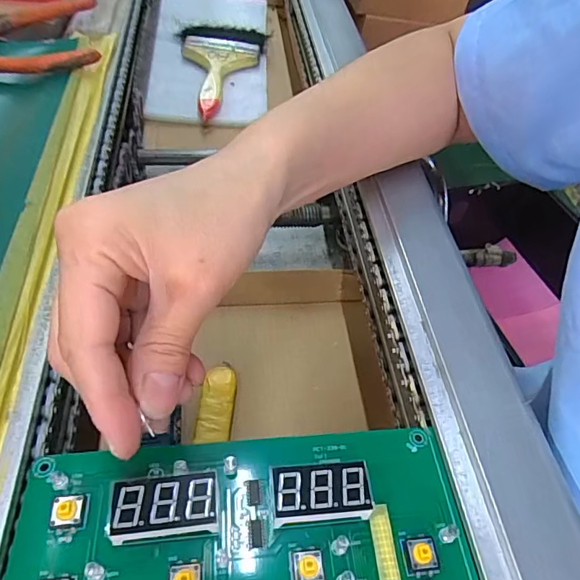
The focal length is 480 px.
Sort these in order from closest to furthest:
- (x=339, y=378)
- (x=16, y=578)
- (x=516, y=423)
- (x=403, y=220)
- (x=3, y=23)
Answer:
(x=16, y=578) → (x=516, y=423) → (x=403, y=220) → (x=339, y=378) → (x=3, y=23)

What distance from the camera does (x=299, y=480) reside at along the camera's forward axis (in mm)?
184

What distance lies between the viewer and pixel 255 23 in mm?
840

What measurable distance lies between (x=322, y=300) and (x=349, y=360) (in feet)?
0.187

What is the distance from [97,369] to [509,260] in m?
0.378

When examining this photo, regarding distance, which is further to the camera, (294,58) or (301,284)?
(294,58)

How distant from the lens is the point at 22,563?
0.174m

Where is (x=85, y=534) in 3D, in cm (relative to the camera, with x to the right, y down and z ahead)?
(-7.5, 9.0, 17.9)

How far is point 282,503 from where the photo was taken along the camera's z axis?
17.8cm

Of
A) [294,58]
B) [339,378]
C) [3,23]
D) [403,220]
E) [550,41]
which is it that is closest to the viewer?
[550,41]

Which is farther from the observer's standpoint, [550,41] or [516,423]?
[550,41]

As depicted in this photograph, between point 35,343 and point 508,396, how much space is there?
216 mm

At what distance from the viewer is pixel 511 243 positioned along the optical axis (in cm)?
135.0

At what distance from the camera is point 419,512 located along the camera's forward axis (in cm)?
19.1

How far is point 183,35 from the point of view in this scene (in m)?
0.672

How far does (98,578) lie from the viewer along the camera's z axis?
0.169 m

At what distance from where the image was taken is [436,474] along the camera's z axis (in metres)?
0.202

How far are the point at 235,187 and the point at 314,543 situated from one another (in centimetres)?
14.0

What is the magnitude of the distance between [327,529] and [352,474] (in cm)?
2.3

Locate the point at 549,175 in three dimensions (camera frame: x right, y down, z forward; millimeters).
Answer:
(150, -66, 276)

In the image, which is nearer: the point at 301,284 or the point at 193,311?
the point at 193,311

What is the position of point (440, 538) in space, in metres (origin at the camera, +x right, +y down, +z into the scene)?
(0.059, 0.098, 0.184)
